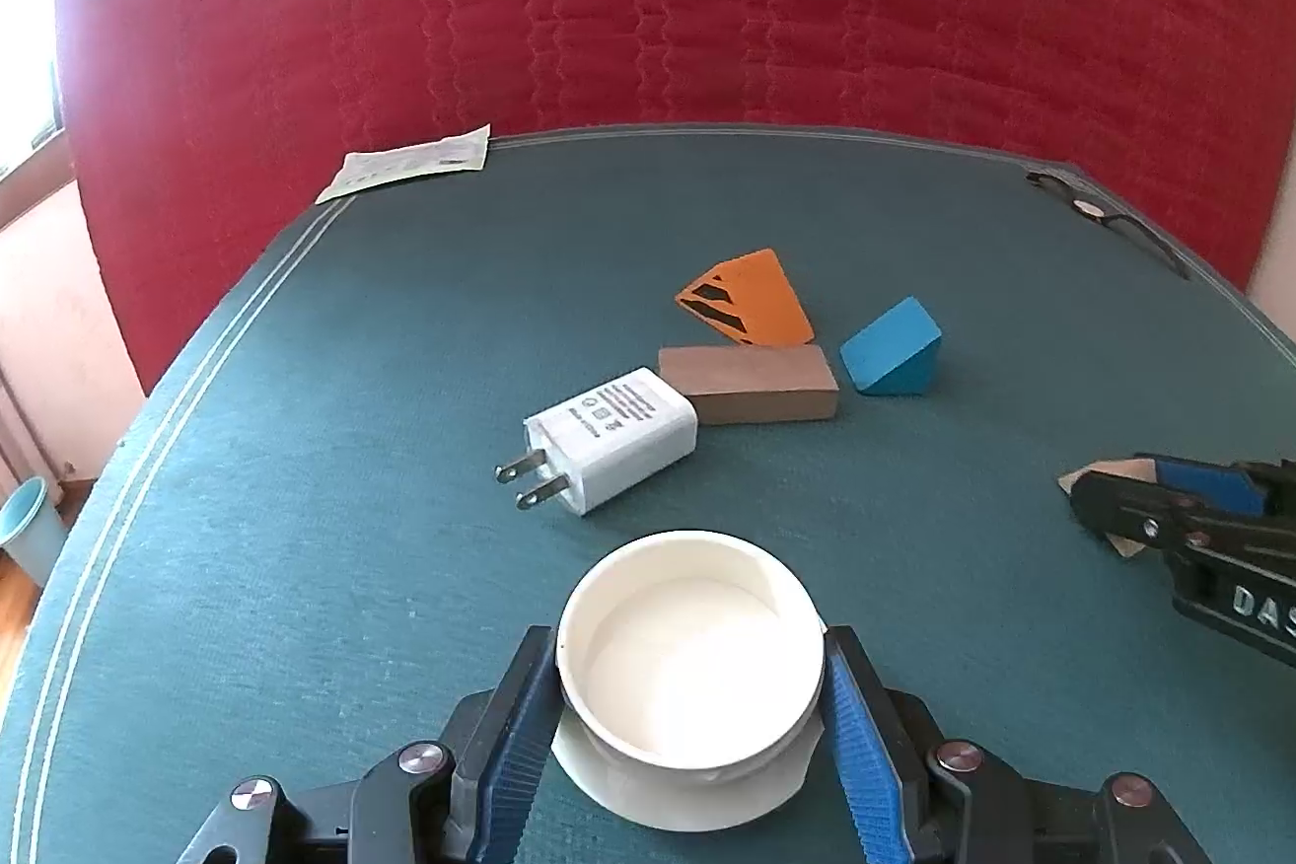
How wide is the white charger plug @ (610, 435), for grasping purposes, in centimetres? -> 3.2
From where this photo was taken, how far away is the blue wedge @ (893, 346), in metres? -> 0.216
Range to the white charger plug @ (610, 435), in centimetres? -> 16.8
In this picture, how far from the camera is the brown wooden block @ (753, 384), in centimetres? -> 19.9
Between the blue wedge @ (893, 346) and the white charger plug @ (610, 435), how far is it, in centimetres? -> 11.5
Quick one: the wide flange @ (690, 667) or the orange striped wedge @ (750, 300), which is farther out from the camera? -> orange striped wedge
